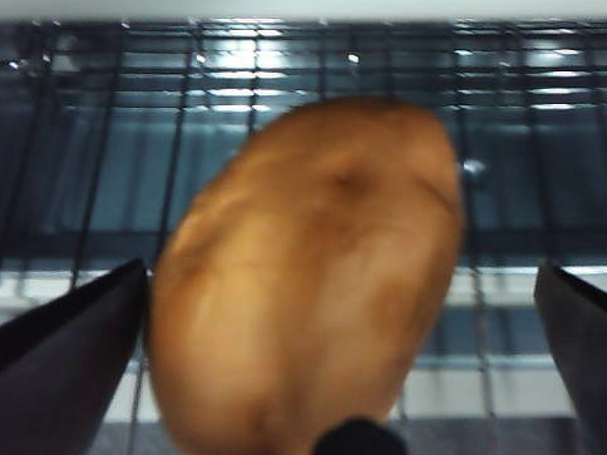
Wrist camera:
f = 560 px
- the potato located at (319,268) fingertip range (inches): 1.4
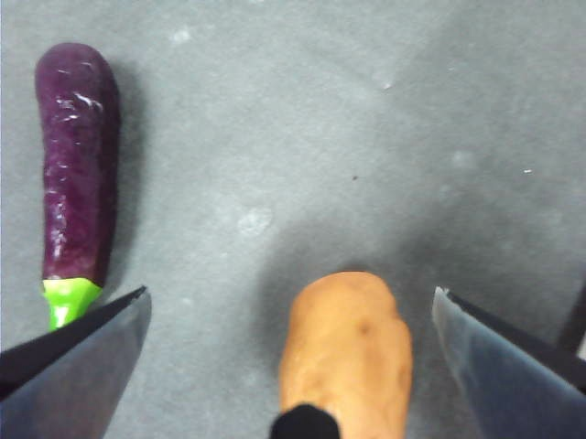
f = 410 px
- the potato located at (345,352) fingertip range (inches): 2.6
